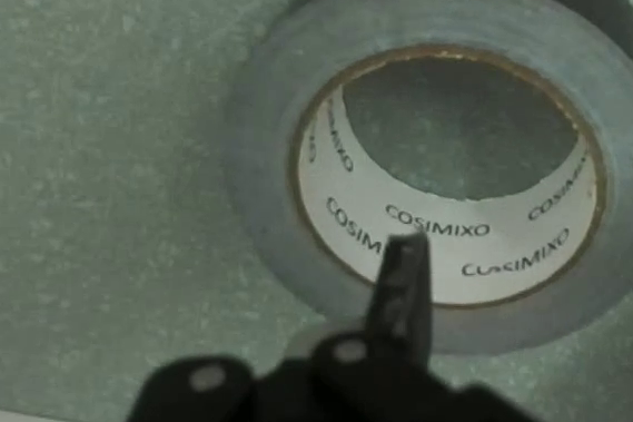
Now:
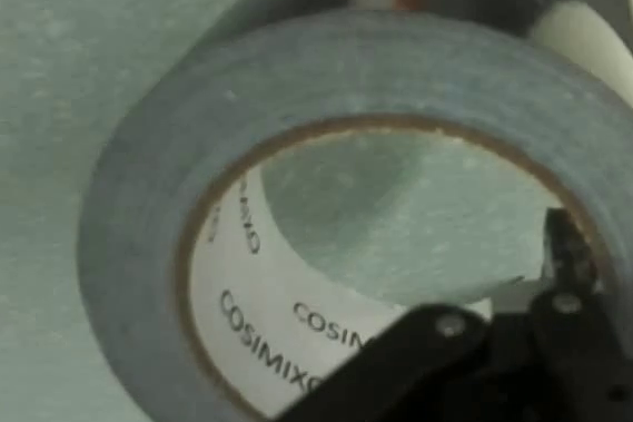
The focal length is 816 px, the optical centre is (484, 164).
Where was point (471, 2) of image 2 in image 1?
moved
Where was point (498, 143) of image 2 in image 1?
moved
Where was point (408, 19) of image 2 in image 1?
moved
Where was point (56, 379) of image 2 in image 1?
hidden
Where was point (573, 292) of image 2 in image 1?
on the gripper
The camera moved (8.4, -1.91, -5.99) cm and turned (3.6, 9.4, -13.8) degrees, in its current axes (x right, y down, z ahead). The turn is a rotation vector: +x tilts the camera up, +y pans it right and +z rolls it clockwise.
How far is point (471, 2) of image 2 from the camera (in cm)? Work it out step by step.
Same point in image 1: it moved, so can't triangulate
Depth ≈ 13.3 cm
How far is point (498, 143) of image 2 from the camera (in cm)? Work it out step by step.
Same point in image 1: it moved, so can't triangulate
Depth ≈ 13.6 cm
